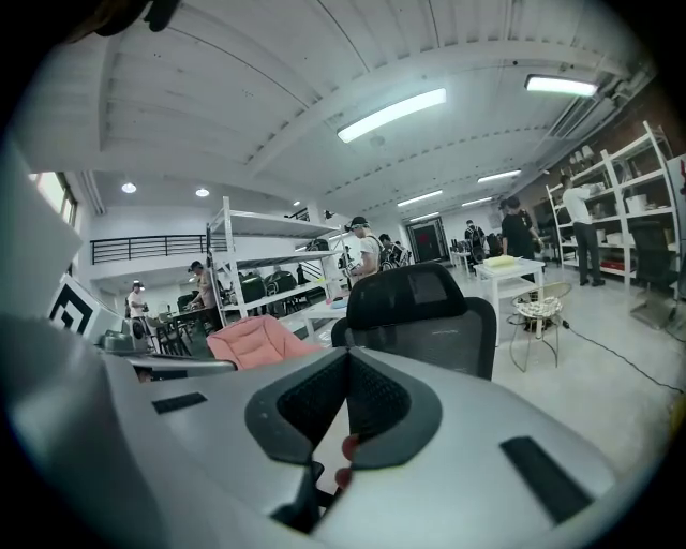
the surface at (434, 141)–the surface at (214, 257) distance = 3.64 meters
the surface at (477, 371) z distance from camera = 0.36 meters
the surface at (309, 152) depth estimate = 2.08 meters
